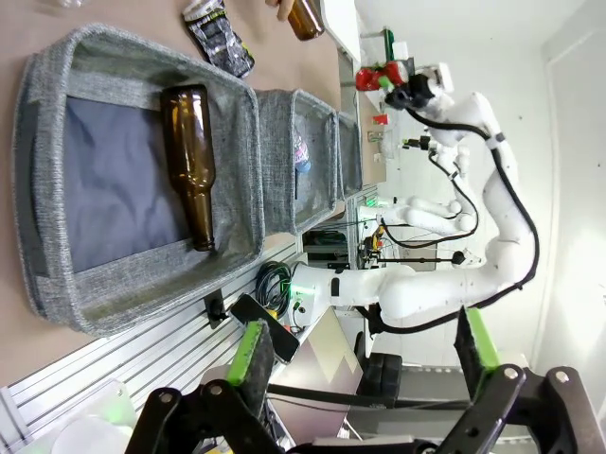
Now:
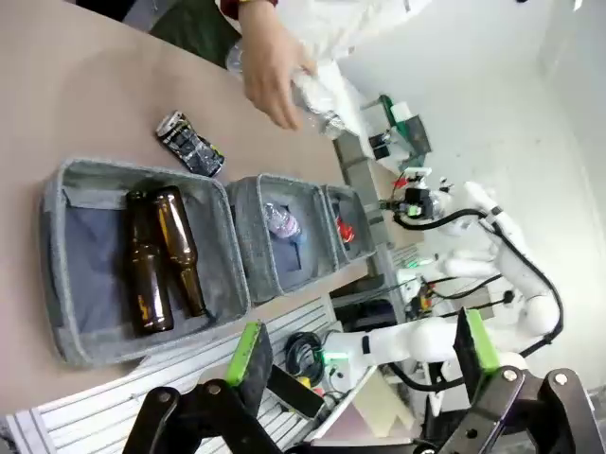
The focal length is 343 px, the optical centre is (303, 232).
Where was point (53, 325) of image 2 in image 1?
[30, 271]
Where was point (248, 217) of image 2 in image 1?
[272, 137]
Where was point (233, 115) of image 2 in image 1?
[260, 14]
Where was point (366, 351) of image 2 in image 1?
[335, 293]
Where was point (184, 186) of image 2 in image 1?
[209, 87]
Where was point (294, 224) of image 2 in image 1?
[305, 151]
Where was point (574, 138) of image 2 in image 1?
[556, 129]
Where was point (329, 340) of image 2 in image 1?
[297, 273]
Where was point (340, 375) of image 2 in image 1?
[302, 309]
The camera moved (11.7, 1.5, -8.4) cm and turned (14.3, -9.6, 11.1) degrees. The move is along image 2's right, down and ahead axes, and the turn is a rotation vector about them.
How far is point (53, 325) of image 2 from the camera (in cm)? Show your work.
In image 1: (30, 271)
Lens distortion: too large to triangulate
Estimated depth ≈ 30.5 cm
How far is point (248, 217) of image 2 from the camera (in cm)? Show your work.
In image 1: (272, 137)
Lens distortion: small
With the camera's turn undone = (272, 137) rotated by (-14.3, 9.6, -11.1) degrees = (321, 227)
Disparity in x = 321 − 248 = 73 px
Pixels from centre = 321 − 303 = 18 px
Depth = (focal length × move right − pixels from centre × move ahead) / disparity = (343 × 11.7 − 18 × (-8.4)) / 73 = (4013.1 − (-151.2)) / 73 = 4164.3 / 73 = 57.0 cm
